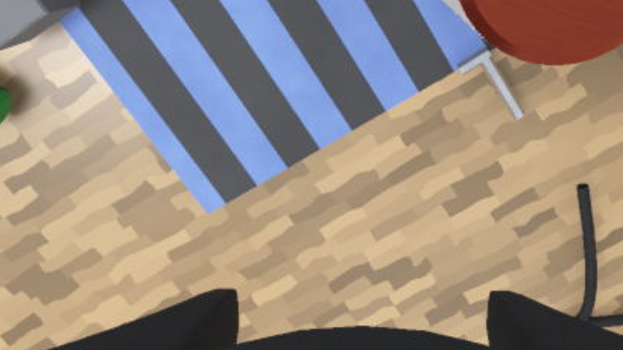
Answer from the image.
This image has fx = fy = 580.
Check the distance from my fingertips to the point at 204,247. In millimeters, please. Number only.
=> 242
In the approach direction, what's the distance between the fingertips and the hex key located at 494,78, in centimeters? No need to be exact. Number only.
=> 19
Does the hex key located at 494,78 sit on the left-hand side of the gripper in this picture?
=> no
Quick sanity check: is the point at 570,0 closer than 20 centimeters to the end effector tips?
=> yes
